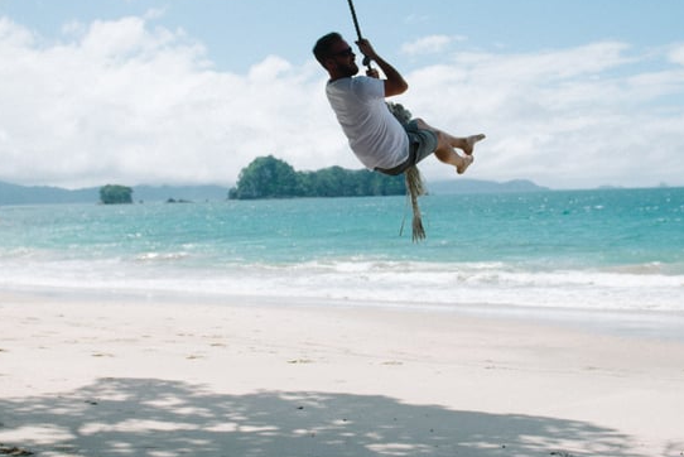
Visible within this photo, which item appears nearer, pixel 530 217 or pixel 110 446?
pixel 110 446

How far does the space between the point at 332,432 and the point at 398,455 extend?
68cm

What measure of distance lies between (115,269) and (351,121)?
1904 centimetres

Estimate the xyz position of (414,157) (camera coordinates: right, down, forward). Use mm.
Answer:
(547, -531, 5248)

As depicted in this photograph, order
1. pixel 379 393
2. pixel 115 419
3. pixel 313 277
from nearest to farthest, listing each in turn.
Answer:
pixel 115 419, pixel 379 393, pixel 313 277

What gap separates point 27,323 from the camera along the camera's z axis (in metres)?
10.2

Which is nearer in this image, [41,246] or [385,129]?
[385,129]

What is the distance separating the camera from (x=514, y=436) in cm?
486

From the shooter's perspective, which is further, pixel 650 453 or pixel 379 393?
pixel 379 393

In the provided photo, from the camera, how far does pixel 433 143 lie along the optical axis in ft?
17.7

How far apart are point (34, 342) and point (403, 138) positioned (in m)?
5.64

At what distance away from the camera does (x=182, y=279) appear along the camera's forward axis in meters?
19.4

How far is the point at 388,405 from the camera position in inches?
228

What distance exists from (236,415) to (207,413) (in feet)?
0.77

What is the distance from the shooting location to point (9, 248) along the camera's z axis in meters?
32.0

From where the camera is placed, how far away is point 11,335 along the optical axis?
911 centimetres

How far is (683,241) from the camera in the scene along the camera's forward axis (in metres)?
25.4

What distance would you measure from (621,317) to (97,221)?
68.1 metres

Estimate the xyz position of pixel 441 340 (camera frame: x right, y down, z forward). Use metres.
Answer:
(1.35, 1.49, 9.58)

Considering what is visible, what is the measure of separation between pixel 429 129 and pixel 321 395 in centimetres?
242

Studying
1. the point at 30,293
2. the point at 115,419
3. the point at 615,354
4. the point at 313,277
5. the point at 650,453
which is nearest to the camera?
the point at 650,453

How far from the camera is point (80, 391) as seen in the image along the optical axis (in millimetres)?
6065

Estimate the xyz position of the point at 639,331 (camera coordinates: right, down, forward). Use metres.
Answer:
(4.31, 1.49, 10.04)
